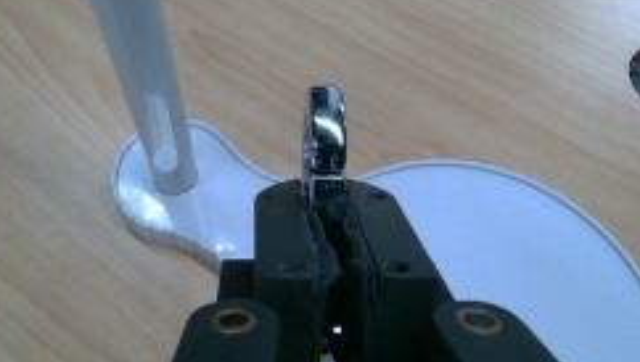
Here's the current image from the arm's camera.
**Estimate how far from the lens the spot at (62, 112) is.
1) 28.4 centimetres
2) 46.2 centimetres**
1

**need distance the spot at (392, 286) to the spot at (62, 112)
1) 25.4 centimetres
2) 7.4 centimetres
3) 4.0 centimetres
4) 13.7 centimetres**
1

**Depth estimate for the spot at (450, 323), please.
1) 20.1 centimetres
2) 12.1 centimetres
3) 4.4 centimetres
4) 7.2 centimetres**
4

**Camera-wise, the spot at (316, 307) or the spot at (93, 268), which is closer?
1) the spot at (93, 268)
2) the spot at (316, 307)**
2

